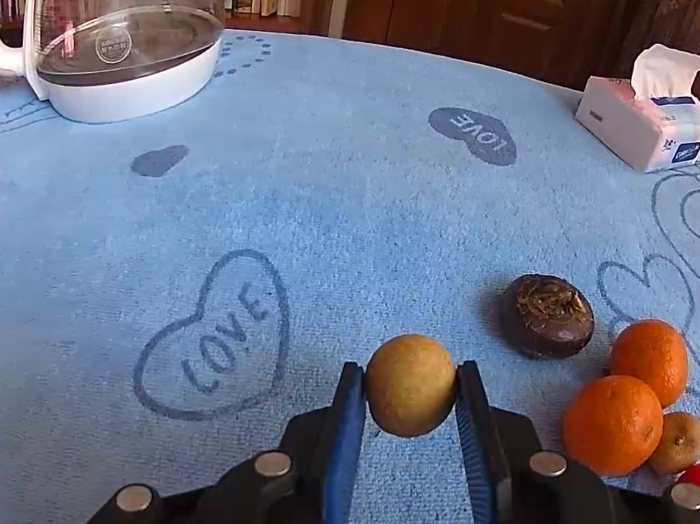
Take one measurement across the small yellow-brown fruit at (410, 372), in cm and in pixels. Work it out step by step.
Physical size: about 2.7 cm
Edge pixels: (410, 334), (410, 437)
Apparent size = 437 - 334 = 103 px
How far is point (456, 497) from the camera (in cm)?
14.3
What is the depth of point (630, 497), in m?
0.073
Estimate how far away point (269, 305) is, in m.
0.183
